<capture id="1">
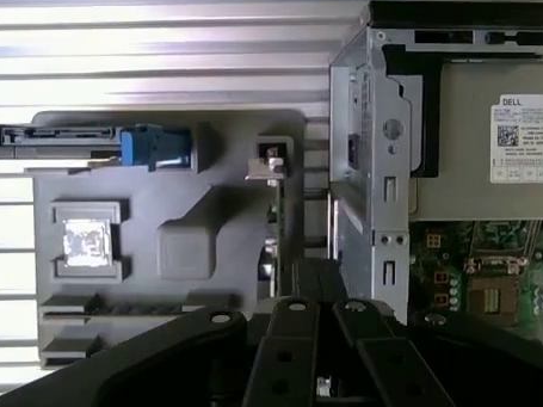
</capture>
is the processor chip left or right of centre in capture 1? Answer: left
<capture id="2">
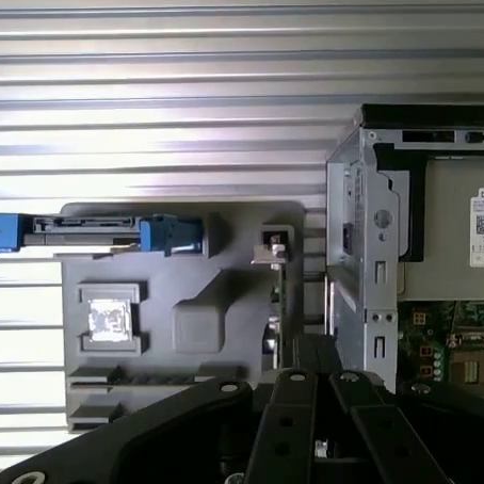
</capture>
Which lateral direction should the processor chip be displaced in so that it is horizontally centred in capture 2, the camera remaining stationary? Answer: right
